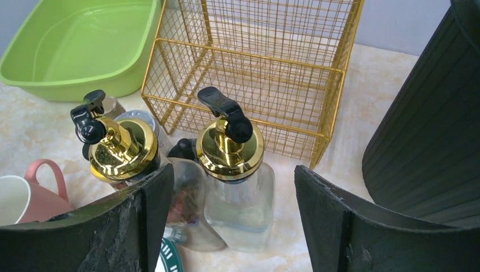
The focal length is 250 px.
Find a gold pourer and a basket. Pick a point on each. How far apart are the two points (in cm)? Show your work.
Gold pourer: pixel (228, 147), depth ≈ 11.5 cm
Basket: pixel (264, 49), depth ≈ 53.4 cm
Offset across the image ≈ 20.5 cm
Depth offset = 53.4 − 11.5 = 41.9 cm
Distance = √(offset across the image² + depth offset²) = √(20.5² + 41.9²) = 46.6 cm
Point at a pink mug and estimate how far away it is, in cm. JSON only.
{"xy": [30, 203], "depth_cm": 28.6}
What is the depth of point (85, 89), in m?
0.437
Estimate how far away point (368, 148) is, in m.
0.366
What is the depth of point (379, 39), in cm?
50.5
